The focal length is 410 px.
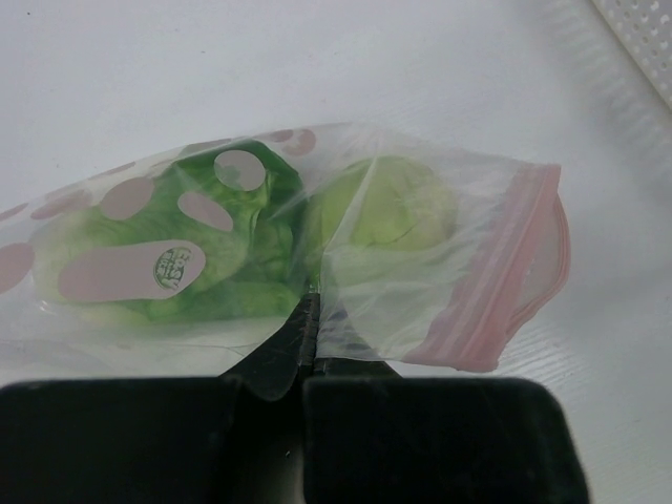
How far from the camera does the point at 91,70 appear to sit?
0.32m

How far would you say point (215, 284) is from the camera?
206mm

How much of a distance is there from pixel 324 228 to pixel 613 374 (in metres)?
0.23

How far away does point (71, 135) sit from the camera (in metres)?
0.32

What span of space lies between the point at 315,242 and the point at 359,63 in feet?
0.58

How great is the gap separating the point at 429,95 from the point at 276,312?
0.21 m

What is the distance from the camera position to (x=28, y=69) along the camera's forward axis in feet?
1.07

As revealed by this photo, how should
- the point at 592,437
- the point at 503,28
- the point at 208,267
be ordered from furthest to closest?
1. the point at 503,28
2. the point at 592,437
3. the point at 208,267

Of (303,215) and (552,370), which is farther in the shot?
(552,370)

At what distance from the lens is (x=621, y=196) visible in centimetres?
29.6

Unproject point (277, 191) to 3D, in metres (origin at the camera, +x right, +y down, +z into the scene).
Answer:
(-0.032, -0.035, 0.217)

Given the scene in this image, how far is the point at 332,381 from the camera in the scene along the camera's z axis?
0.113 feet

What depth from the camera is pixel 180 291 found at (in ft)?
0.68

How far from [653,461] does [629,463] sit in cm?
1.6

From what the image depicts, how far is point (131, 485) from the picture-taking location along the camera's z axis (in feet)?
0.10

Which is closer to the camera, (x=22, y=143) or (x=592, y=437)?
(x=592, y=437)

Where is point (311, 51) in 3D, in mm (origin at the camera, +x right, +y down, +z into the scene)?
(-22, -160, 318)

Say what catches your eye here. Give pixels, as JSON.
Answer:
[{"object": "zip-top bag", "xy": [420, 285]}, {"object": "pink zipper strip", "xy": [494, 277]}]
